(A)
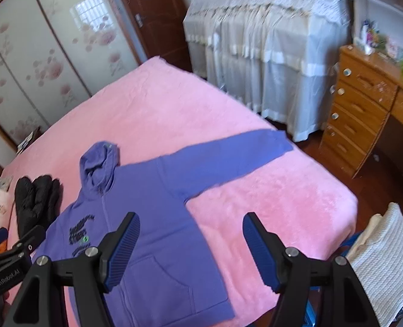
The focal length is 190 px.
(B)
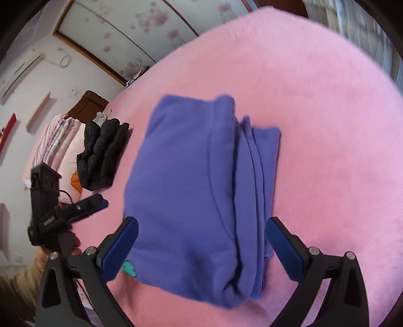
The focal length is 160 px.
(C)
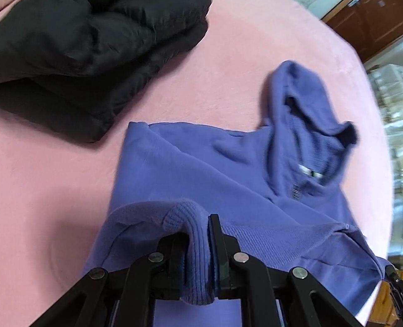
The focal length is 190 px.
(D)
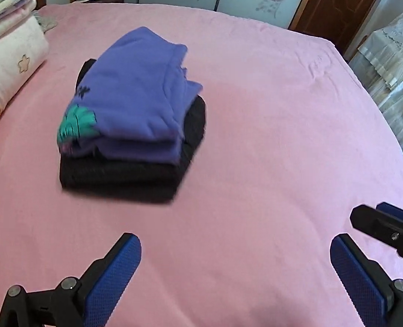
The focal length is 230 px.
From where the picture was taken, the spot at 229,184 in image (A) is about fifty centimetres away.
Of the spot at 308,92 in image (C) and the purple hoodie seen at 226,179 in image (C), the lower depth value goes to the purple hoodie seen at 226,179 in image (C).
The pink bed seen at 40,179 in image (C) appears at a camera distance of seventeen centimetres.
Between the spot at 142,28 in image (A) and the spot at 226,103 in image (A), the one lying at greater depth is the spot at 142,28 in image (A).
